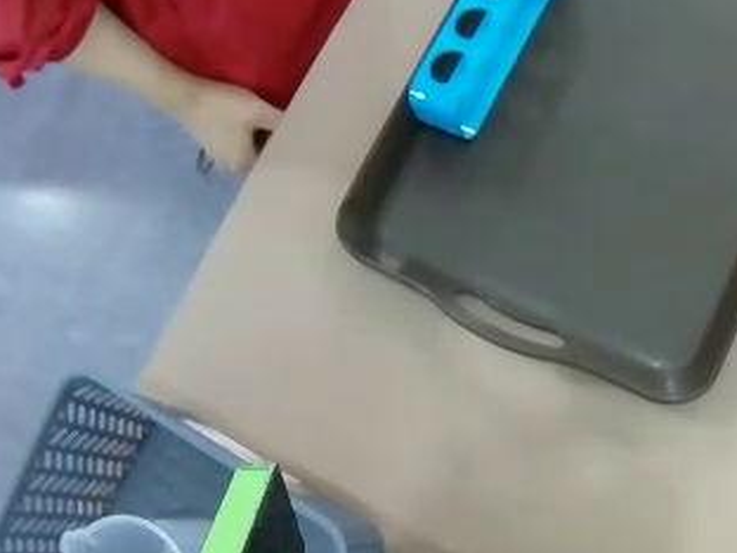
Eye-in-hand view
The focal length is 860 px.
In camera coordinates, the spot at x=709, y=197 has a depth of 0.566 metres.
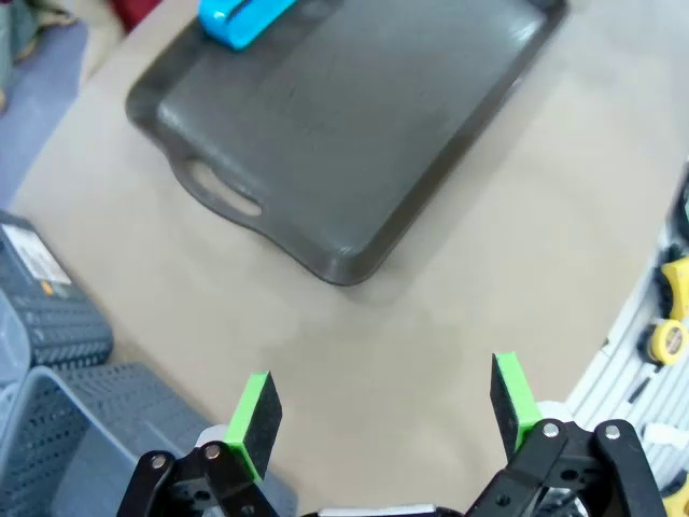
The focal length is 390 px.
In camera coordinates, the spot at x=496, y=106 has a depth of 0.290 metres.
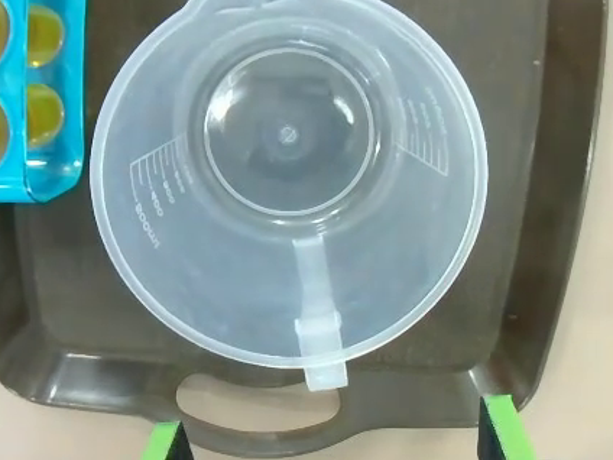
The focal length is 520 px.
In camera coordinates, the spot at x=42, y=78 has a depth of 0.189 metres.
